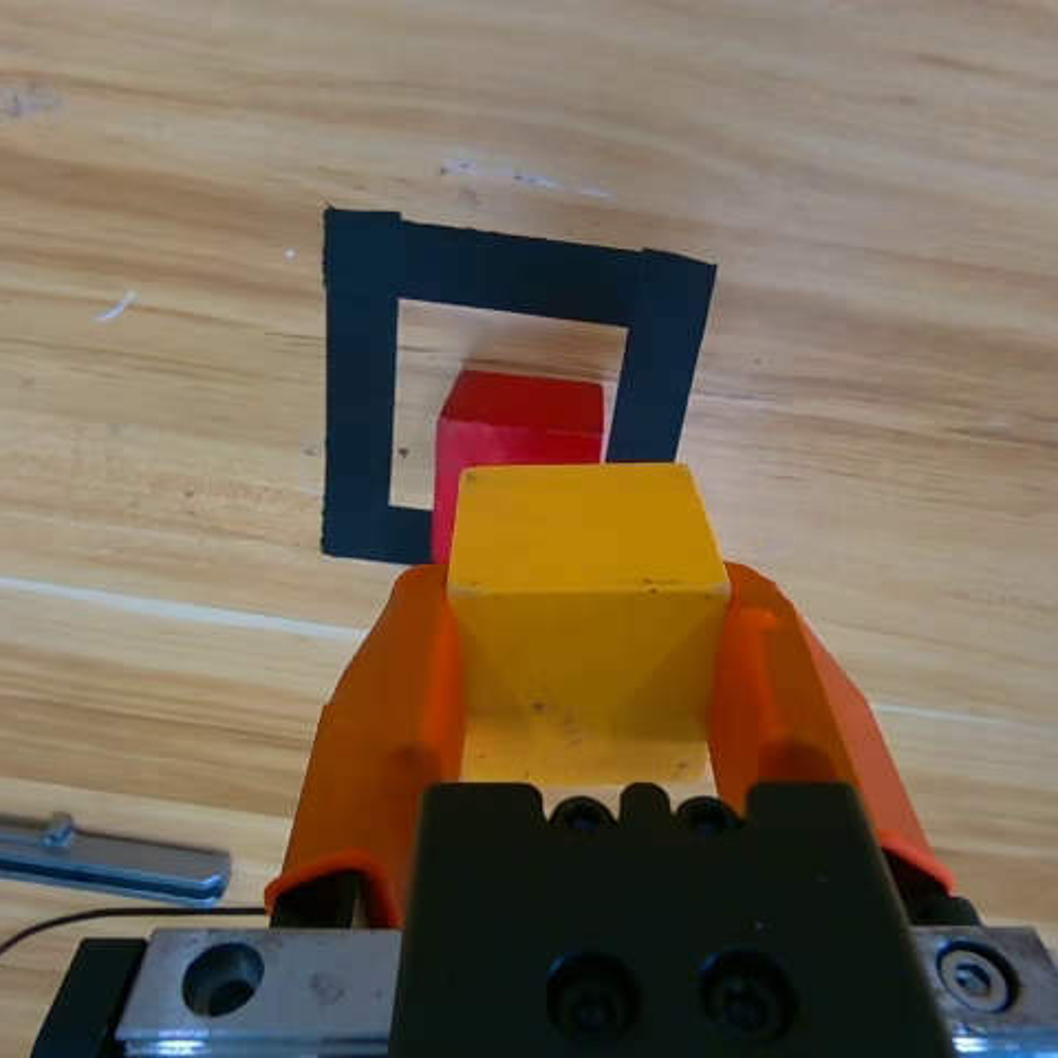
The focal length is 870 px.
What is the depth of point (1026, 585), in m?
0.26
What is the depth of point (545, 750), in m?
0.14
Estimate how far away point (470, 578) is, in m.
0.13
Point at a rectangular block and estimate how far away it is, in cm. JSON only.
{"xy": [587, 578], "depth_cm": 12.8}
